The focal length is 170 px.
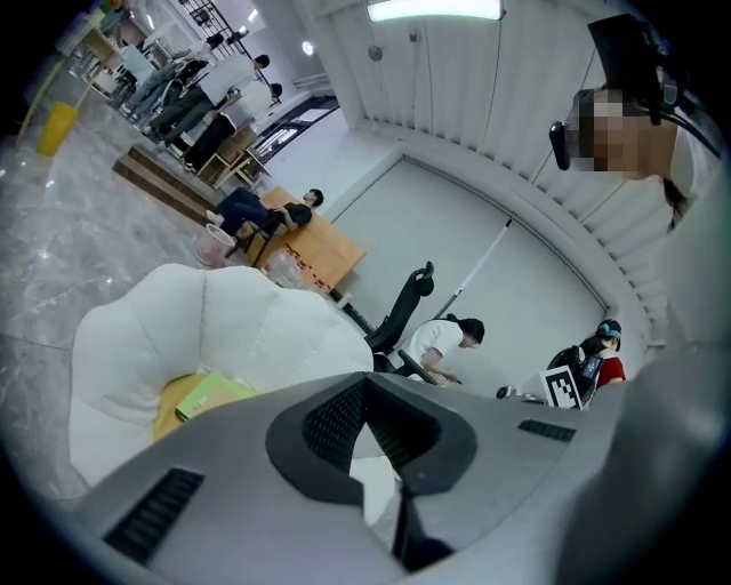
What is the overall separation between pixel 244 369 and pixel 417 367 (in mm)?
643

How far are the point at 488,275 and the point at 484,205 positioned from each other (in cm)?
87.0

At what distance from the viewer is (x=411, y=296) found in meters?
1.039

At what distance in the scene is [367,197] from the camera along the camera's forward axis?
2034 mm

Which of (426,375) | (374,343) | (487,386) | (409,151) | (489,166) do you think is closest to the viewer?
(426,375)

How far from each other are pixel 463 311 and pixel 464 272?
1.245 feet

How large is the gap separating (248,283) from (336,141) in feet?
9.952

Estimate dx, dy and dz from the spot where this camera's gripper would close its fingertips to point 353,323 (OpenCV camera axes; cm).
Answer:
(-9.6, 29.9, 154.9)

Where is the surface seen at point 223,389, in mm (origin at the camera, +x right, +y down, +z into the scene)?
(-367, 267, 342)

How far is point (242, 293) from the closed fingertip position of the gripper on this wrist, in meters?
0.471

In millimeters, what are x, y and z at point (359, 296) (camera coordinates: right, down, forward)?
(-34, 88, 1747)

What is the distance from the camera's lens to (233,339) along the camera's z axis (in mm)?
400

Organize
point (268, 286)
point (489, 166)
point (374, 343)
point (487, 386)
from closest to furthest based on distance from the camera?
point (268, 286), point (374, 343), point (487, 386), point (489, 166)

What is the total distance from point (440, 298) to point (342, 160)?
2.226m

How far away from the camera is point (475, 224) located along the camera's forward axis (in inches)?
63.26

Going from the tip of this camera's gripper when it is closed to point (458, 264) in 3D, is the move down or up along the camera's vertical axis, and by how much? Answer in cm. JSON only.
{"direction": "up", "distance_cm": 28.3}

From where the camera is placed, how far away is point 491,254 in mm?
1494

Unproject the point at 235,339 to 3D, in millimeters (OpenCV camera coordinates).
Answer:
(-351, 145, 405)

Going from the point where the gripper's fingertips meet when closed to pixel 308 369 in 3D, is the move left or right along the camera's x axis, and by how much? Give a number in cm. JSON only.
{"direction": "left", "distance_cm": 16.6}

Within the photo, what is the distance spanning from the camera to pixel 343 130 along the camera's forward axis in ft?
7.771

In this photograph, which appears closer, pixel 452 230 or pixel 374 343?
pixel 374 343

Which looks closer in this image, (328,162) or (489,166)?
(489,166)

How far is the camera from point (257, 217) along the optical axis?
140.2cm

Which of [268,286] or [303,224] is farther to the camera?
[303,224]

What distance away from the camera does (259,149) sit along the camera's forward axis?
373.7 centimetres

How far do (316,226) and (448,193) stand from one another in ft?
5.175

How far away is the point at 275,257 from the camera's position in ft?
4.913
